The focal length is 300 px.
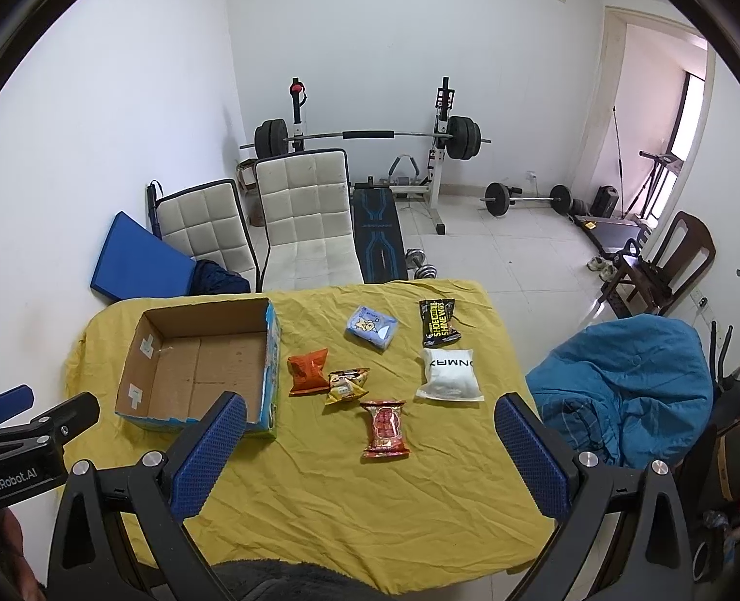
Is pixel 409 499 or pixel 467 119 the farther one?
pixel 467 119

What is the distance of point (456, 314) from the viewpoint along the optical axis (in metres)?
0.660

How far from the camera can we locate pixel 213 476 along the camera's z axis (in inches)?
3.12

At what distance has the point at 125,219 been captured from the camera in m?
0.735

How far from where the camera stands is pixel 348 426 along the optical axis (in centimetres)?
50.4

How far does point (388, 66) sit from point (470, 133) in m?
0.733

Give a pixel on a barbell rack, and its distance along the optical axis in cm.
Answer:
(368, 136), 172.9 cm

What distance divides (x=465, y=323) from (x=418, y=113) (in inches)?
74.24

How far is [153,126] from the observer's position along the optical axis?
844mm

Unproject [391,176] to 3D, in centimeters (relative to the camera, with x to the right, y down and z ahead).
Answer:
(17.0, -98.7, 221.8)

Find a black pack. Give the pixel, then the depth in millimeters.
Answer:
[438,322], 641 millimeters

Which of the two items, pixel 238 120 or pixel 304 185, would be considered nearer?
pixel 304 185

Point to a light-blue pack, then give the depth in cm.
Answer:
(371, 327), 61.9 cm

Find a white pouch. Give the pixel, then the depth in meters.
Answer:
(450, 375), 0.520 meters

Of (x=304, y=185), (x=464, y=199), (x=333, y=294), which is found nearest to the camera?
(x=333, y=294)

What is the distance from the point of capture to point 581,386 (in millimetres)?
721

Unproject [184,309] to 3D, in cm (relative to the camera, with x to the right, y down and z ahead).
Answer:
(-39.8, 1.7, 54.9)

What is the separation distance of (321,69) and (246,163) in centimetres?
86.8

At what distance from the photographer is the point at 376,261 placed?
1.669m

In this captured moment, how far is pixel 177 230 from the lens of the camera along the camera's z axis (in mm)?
1013

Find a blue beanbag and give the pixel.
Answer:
(629, 382)

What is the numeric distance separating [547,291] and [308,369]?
5.764 feet

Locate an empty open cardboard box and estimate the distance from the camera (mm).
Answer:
(203, 363), 568 mm
